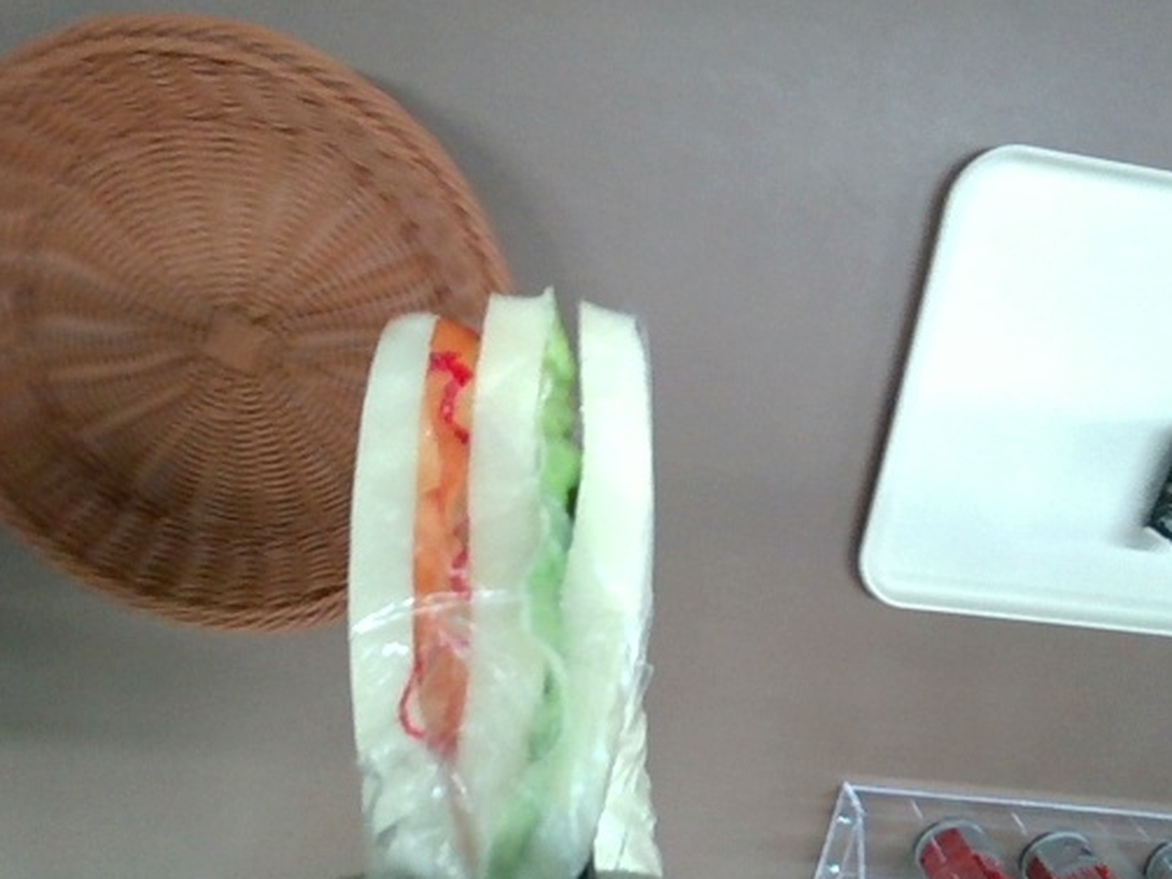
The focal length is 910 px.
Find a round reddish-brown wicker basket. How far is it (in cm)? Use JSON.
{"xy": [171, 220], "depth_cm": 44.8}
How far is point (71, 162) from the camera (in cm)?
43.2
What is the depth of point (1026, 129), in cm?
47.7
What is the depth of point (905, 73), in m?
0.463
